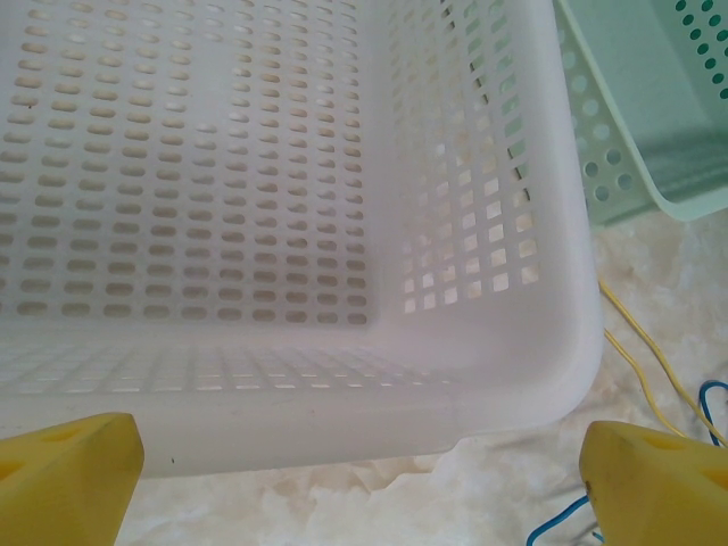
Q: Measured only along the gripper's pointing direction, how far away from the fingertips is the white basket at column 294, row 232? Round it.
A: Around 15 cm to go.
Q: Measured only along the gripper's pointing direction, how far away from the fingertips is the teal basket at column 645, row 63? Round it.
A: Around 36 cm to go.
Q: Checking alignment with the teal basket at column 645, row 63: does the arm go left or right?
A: My answer: right.
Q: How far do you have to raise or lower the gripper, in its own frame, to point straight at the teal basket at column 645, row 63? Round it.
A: Go 7 cm up.
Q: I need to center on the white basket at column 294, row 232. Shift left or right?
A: It's left for the white basket at column 294, row 232.
